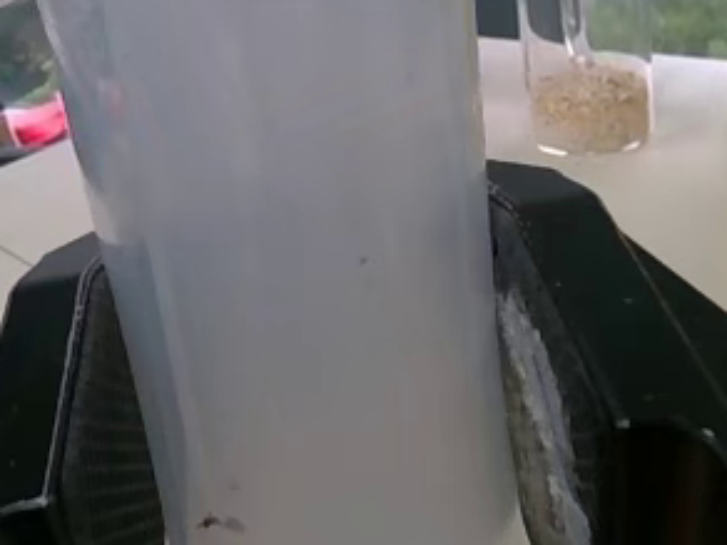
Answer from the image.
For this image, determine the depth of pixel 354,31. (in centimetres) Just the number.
7.0
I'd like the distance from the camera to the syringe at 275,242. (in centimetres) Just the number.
7.4
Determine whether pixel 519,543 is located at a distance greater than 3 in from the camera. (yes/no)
yes
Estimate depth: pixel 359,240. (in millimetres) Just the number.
75
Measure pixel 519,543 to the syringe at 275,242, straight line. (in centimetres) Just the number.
3.6
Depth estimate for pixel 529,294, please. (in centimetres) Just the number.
7.8
